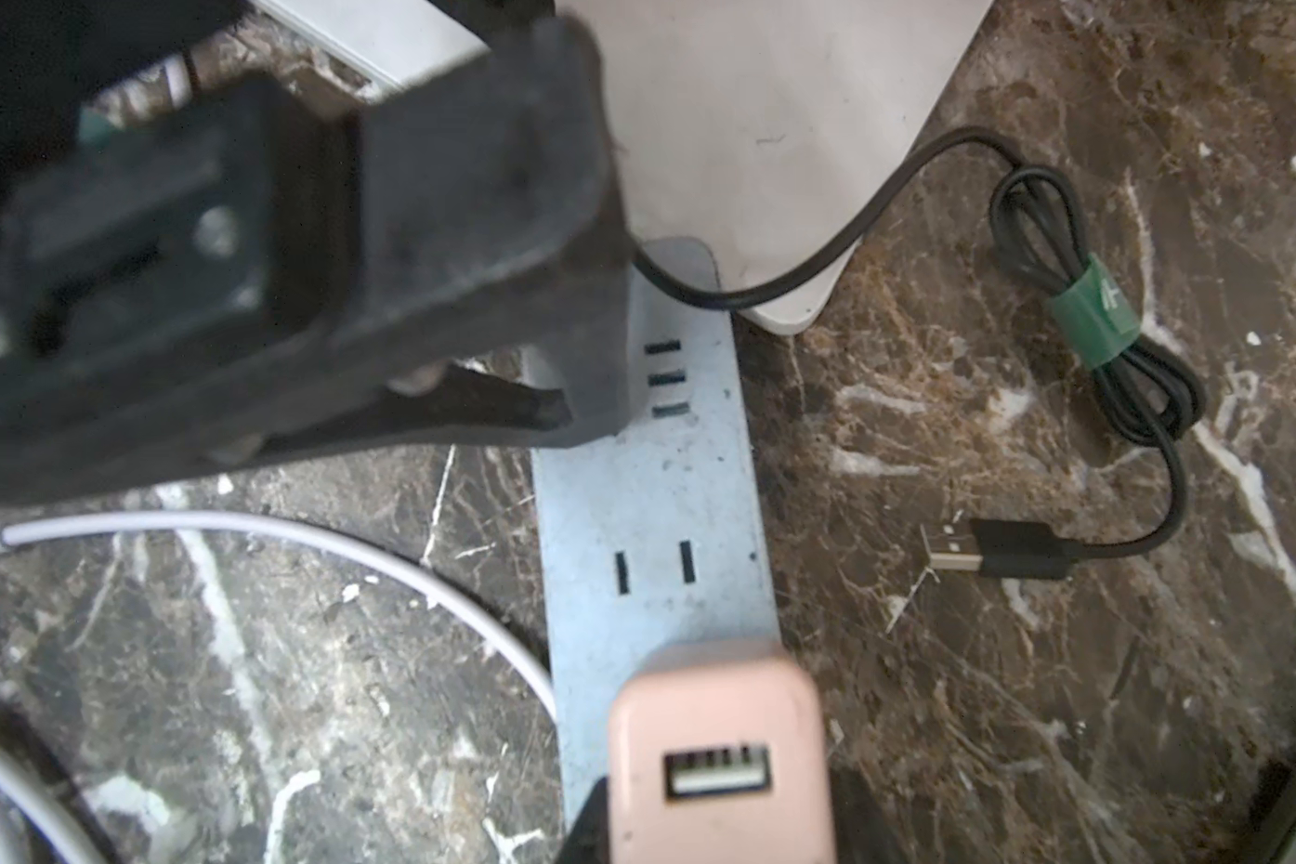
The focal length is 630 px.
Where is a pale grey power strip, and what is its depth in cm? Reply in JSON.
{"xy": [657, 573], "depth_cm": 12.0}
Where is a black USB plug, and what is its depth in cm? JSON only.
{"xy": [1004, 550], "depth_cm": 15.1}
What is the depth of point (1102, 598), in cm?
16.1
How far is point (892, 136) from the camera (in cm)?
16.0
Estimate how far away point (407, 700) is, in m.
0.142
